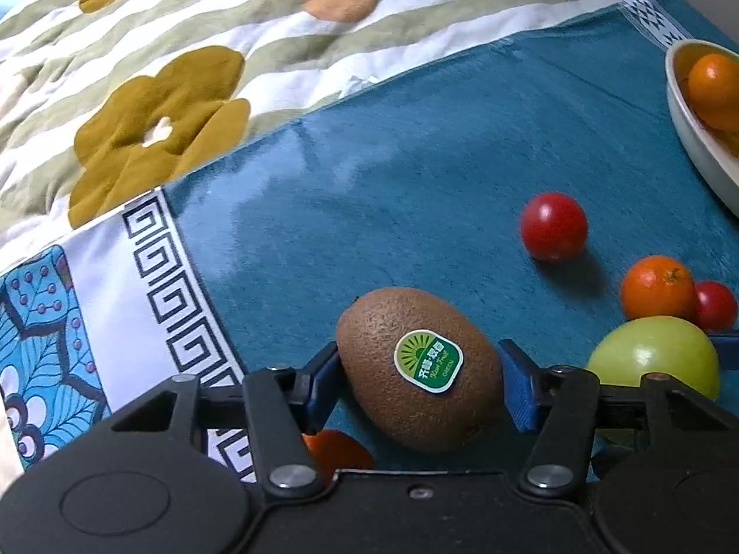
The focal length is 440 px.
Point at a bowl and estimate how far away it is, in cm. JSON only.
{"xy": [732, 177], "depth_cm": 19.9}
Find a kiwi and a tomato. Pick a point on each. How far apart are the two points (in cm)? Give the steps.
Kiwi: at (424, 373), depth ≈ 12.8 cm
Tomato: at (553, 225), depth ≈ 18.2 cm
Difference in the image plane ≈ 7.4 cm
Depth difference = 18.2 - 12.8 = 5.4 cm
Straight-line distance = √(difference in the image plane² + depth difference²) = √(7.4² + 5.4²) = 9.2 cm
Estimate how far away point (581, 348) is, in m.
0.182
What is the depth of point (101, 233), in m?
0.178
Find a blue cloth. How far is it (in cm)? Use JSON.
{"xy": [407, 183], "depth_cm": 21.1}
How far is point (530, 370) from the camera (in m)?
0.113
